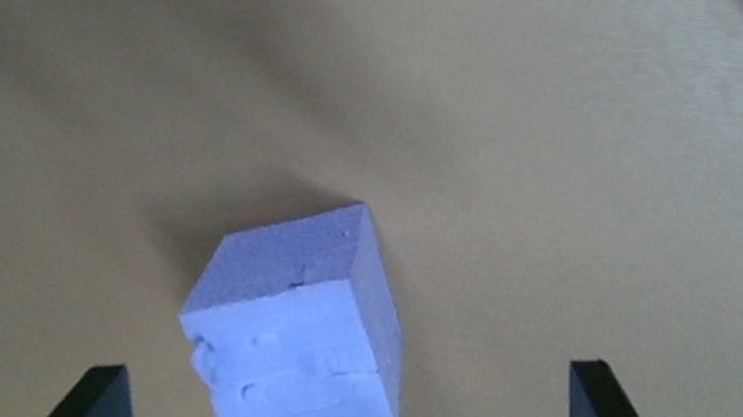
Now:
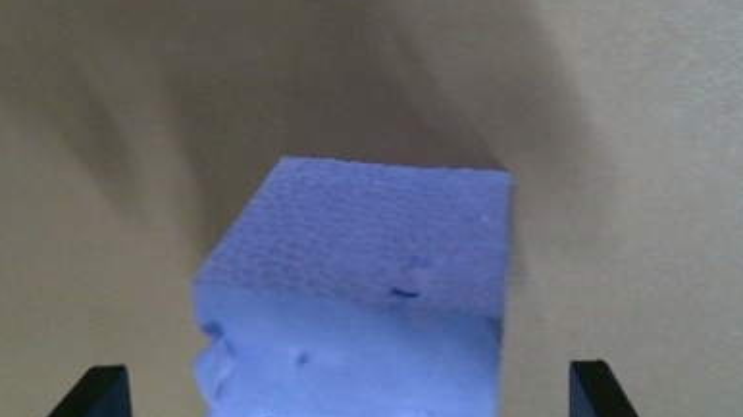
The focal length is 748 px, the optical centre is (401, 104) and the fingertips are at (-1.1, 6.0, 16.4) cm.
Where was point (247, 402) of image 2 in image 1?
[231, 378]
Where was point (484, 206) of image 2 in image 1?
[346, 226]
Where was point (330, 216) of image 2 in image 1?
[254, 259]
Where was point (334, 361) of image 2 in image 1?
[271, 336]
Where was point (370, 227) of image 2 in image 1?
[278, 257]
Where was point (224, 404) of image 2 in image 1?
[218, 384]
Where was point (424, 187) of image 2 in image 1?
[311, 227]
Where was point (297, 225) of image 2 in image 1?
[235, 269]
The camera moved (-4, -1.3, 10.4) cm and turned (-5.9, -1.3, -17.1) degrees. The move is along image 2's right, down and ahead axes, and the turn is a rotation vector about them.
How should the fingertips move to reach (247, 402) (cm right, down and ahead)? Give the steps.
Match in image 1: (231, 378)
Lens distortion: small
With the camera's turn undone = (231, 378) rotated by (5.9, 1.3, 17.1) degrees = (194, 237)
Disparity in y = 237 − 402 = -165 px
Pixels from centre = 237 − 104 = 133 px
Depth = (focal length × move down − pixels from centre × move ahead) ÷ disparity = (748 × (-1.3) − 133 × 10.4) ÷ (-165) = (-972.4 − 1383.2) ÷ (-165) = -2355.6 ÷ (-165) = 14.3 cm
Right of the camera = (x − centre x) × depth ÷ focal length = (247 − 401) × 14.3 ÷ 748 = -2.9 cm
Down from the camera = (y − centre y) × depth ÷ focal length = (402 − 104) × 14.3 ÷ 748 = 5.7 cm
Offset = (right, down, depth) − fingertips = (-2.9, 5.7, 14.3) − (-1.1, 6.0, 16.4) = (-1.8, -0.3, -2.1) cm
Between the fingers? yes
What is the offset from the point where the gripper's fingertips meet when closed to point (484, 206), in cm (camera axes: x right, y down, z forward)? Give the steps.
Match in image 1: (346, 226)
Lens distortion: small
With the camera's turn undone = (346, 226) rotated by (5.9, 1.3, 17.1) degrees = (342, 130)
Disparity in x = 342 − 484 = -142 px
Pixels from centre = 342 − 401 = -59 px
Depth = (focal length × move right − pixels from centre × move ahead) ÷ disparity = (748 × (-4) − (-59) × 10.4) ÷ (-142) = (-2992 − (-613.6)) ÷ (-142) = -2378.4 ÷ (-142) = 16.7 cm
Right of the camera = (x − centre x) × depth ÷ focal length = (484 − 401) × 16.7 ÷ 748 = 1.9 cm
Down from the camera = (y − centre y) × depth ÷ focal length = (206 − 104) × 16.7 ÷ 748 = 2.3 cm
Offset = (right, down, depth) − fingertips = (1.9, 2.3, 16.7) − (-1.1, 6.0, 16.4) = (3.0, -3.7, 0.3) cm
Between the fingers? no
